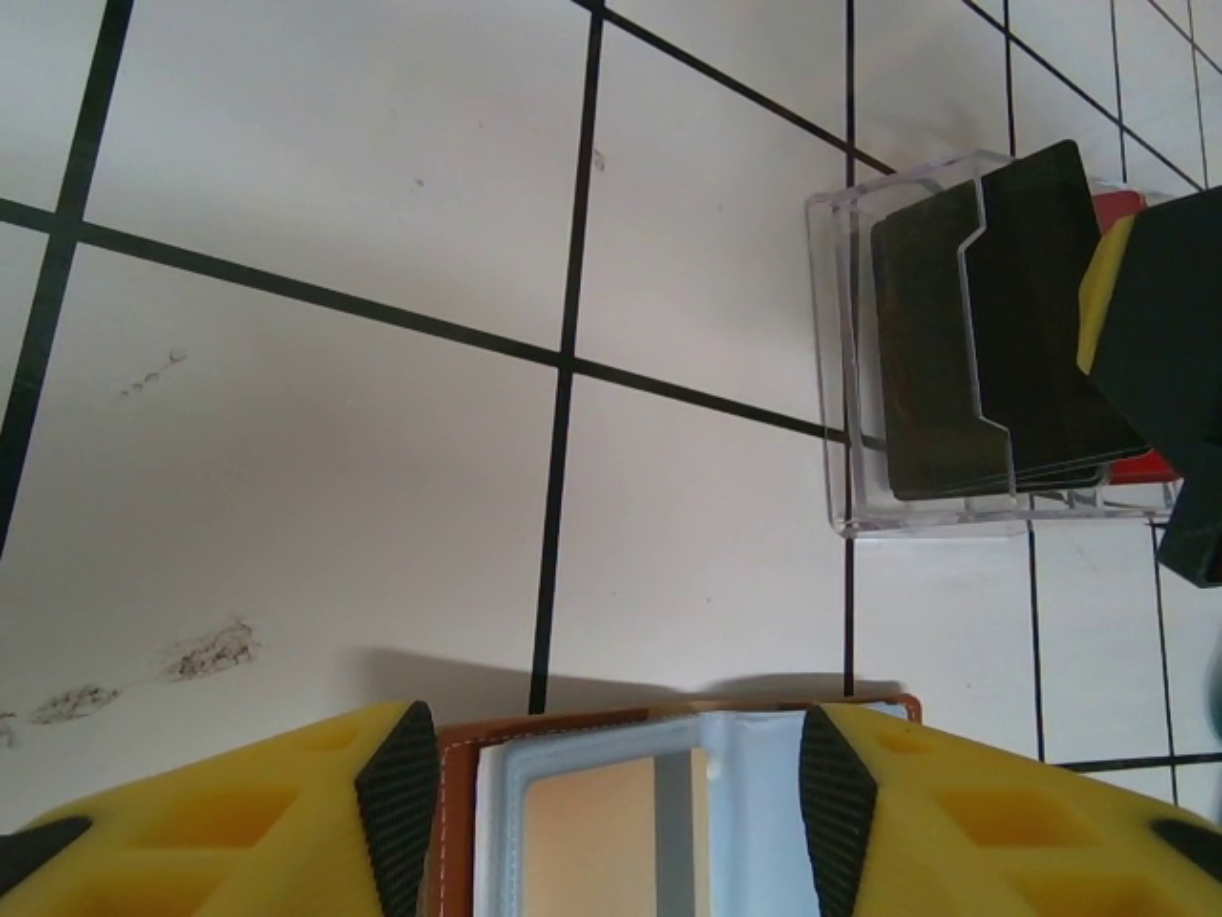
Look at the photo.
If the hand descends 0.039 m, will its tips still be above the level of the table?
yes
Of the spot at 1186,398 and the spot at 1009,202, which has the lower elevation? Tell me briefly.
The spot at 1009,202 is lower.
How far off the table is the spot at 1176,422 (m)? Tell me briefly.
Its height is 0.090 m.
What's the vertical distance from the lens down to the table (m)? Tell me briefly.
The camera is at 0.153 m.
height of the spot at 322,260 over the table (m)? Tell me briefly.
It's 0.000 m up.
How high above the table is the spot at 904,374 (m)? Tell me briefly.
Its height is 0.018 m.
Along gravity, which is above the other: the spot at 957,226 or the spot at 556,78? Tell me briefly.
It's the spot at 957,226.
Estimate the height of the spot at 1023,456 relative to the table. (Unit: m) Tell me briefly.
Its height is 0.048 m.
